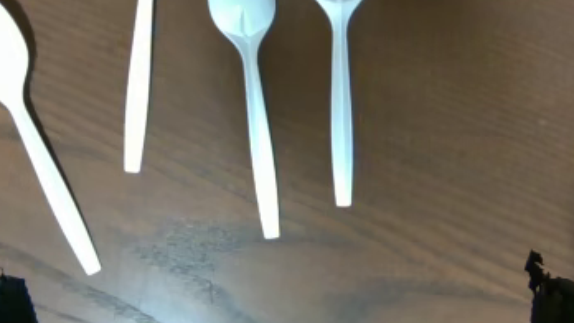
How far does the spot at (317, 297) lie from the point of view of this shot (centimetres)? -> Around 29.6cm
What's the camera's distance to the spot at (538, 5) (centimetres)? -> Around 30.5cm
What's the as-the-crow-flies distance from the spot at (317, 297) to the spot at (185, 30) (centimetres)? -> Around 16.3cm
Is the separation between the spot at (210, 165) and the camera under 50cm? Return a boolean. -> True
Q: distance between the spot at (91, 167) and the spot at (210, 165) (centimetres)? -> Around 6.4cm
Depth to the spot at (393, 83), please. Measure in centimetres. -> Around 29.9cm
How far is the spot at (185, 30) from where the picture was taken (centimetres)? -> Around 29.3cm
